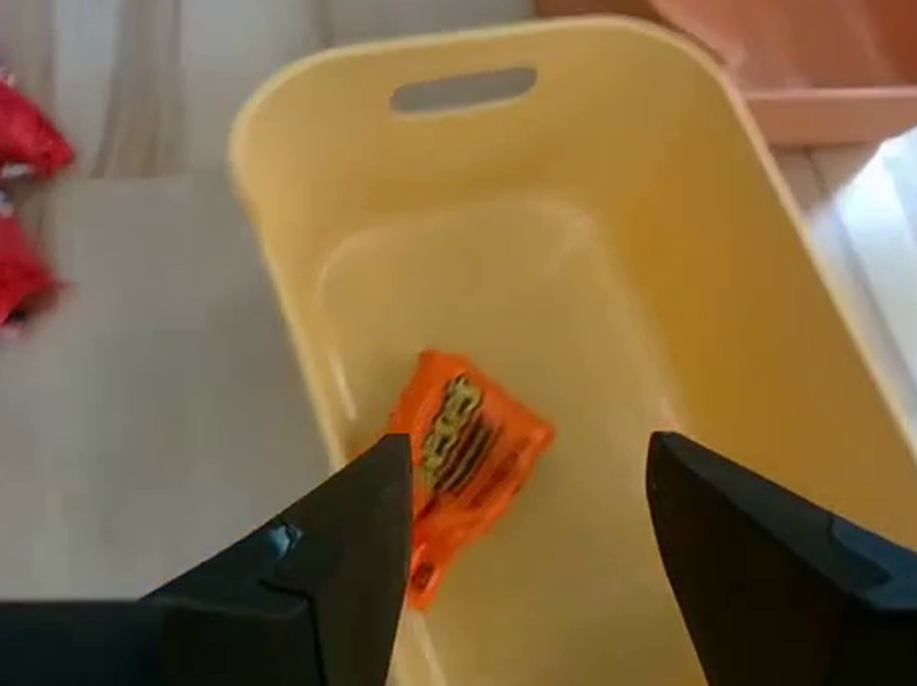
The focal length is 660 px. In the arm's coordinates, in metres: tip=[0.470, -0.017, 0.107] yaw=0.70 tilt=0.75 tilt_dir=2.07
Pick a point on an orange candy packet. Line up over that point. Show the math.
Orange candy packet: pixel (460, 472)
Spot straight below the gripper: (470, 528)
Offset right in the image: about -0.001 m
Offset up in the image: about 0.018 m
Image right, in the arm's axes = (cos(yaw), sin(yaw)) = (cos(0.70), sin(0.70)) = (0.765, 0.644)
Image up, in the arm's axes = (-sin(yaw), cos(yaw)) = (-0.644, 0.765)
Move = offset right * image right + offset up * image up = -0.001 * (0.765, 0.644) + 0.018 * (-0.644, 0.765) = (-0.012, 0.013) m
Goal = tip + move = (0.470, -0.017) + (-0.012, 0.013) = (0.458, -0.004) m
Length of the move = sqrt((-0.012)^2 + 0.013^2) = 0.018 m
Already lined up (within 0.02 m)? 0.018 < 0.02, so yes
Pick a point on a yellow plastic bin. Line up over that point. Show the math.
Yellow plastic bin: pixel (350, 121)
Spot straight below the gripper: (470, 528)
Offset right in the image: about -0.040 m
Offset up in the image: about 0.106 m
Image right, in the arm's axes = (cos(yaw), sin(yaw)) = (cos(0.70), sin(0.70)) = (0.765, 0.644)
Image up, in the arm's axes = (-sin(yaw), cos(yaw)) = (-0.644, 0.765)
Move = offset right * image right + offset up * image up = -0.040 * (0.765, 0.644) + 0.106 * (-0.644, 0.765) = (-0.099, 0.055) m
Goal = tip + move = (0.470, -0.017) + (-0.099, 0.055) = (0.371, 0.038) m
Length of the move = sqrt((-0.099)^2 + 0.055^2) = 0.113 m
Already lined up (within 0.02 m)? 0.113 >= 0.02, so no
